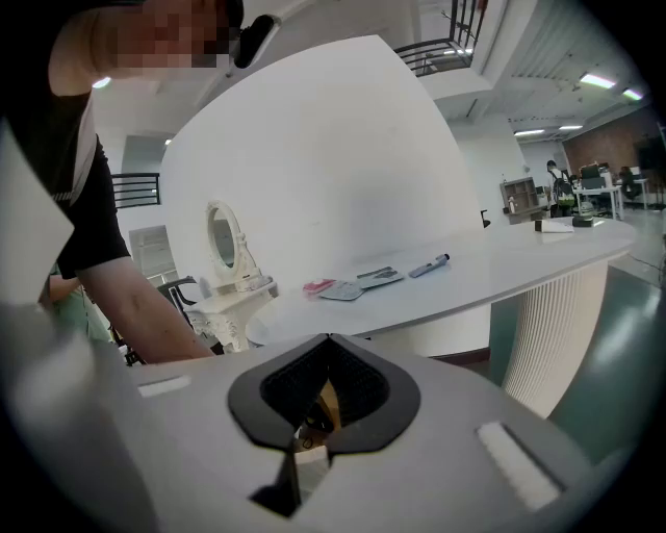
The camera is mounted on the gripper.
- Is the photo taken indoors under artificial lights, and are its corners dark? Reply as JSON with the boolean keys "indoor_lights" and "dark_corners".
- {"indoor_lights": true, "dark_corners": true}
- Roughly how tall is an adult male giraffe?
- An adult male giraffe is roughly 5 to 6 metres tall.
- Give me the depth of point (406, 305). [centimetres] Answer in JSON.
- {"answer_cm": 25.3}
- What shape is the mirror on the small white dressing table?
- The mirror is oval.
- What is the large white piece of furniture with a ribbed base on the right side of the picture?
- A table
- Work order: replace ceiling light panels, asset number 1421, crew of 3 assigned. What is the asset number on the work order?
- 1421
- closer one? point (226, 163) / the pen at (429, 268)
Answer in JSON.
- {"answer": "pen at (429, 268)"}
